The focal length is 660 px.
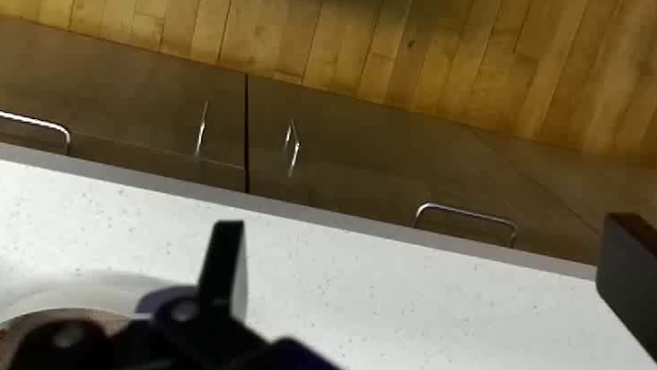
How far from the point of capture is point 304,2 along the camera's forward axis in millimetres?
1310

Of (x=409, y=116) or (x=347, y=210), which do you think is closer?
(x=347, y=210)

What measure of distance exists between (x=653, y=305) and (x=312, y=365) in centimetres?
8.4

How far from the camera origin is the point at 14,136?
58.4cm

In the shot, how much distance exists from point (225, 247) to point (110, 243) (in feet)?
1.257

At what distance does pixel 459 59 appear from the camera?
1.385m

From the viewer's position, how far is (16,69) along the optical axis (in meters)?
0.836

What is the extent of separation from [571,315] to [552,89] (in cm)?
96.0

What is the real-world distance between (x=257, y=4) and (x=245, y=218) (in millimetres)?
892

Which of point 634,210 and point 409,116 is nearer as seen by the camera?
point 634,210

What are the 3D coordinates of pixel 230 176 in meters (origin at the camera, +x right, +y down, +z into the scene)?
(-0.099, -0.009, 0.661)

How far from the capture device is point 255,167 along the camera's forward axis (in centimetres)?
71.0

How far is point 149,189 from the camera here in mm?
485

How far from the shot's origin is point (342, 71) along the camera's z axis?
4.482ft

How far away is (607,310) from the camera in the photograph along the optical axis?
563 mm

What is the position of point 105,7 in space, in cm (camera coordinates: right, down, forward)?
(-43.5, -34.7, 127.0)

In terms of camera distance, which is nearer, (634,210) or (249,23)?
(634,210)

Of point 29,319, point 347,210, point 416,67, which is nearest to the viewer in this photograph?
point 29,319

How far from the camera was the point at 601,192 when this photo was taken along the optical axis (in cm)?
111.6

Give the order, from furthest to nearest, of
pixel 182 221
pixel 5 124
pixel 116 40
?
pixel 116 40 > pixel 5 124 > pixel 182 221

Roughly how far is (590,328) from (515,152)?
2.356ft

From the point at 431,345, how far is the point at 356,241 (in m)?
0.116

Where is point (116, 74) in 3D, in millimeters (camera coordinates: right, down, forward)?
(-318, -166, 977)
